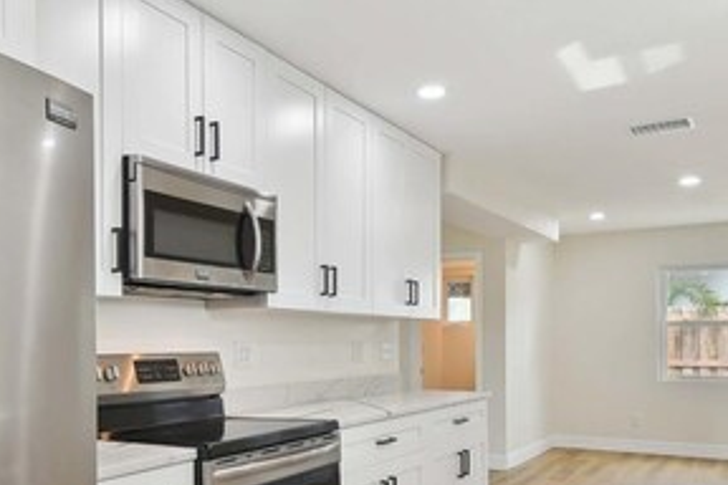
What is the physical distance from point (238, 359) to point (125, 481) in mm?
1423

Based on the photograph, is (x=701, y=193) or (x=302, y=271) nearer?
(x=302, y=271)

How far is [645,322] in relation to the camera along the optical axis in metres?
7.75

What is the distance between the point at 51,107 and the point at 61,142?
7 cm

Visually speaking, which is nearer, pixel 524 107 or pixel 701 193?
pixel 524 107

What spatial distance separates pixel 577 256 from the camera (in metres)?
8.20

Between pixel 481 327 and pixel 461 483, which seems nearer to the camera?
pixel 461 483

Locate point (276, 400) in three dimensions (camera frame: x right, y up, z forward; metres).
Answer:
(-0.42, -0.76, 3.48)

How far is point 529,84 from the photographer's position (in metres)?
3.59

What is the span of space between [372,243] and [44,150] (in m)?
2.48

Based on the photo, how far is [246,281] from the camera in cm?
280

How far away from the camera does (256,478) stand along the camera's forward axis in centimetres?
226

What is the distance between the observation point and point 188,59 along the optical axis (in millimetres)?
2707

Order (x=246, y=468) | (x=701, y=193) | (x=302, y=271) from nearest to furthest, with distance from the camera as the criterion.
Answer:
(x=246, y=468) → (x=302, y=271) → (x=701, y=193)

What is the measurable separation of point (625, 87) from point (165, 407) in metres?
2.53

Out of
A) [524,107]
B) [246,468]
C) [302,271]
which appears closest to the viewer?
[246,468]

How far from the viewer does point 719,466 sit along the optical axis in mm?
6878

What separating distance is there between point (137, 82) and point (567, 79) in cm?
197

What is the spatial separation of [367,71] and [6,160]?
2.22 meters

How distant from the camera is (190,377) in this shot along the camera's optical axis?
281 centimetres

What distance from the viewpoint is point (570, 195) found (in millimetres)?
6116

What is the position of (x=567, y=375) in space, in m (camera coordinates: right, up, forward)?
(2.20, -1.47, 8.06)

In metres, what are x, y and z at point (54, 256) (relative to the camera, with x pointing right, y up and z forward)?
(-0.62, -0.03, 1.48)
